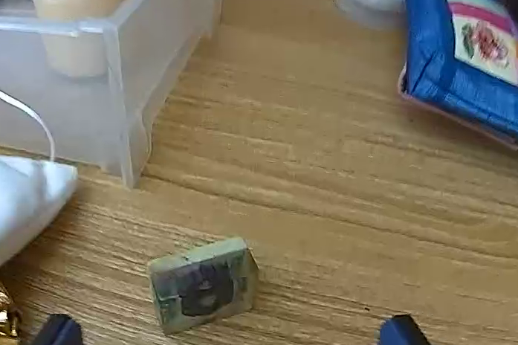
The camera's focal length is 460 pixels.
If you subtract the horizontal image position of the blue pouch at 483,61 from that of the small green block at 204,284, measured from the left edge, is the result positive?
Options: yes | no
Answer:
no
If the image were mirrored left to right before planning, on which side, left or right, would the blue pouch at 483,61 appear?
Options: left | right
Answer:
left
